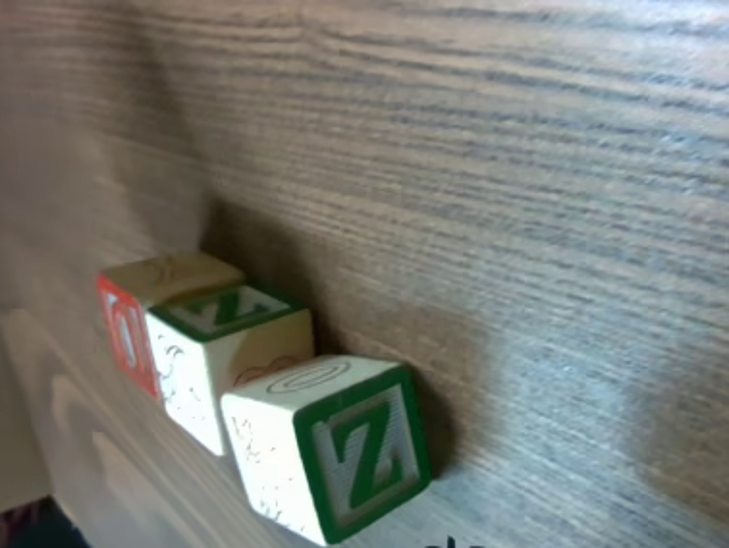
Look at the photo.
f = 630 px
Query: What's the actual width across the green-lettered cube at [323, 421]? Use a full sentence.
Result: Edge to edge, the green-lettered cube at [323, 421] spans 42 millimetres.
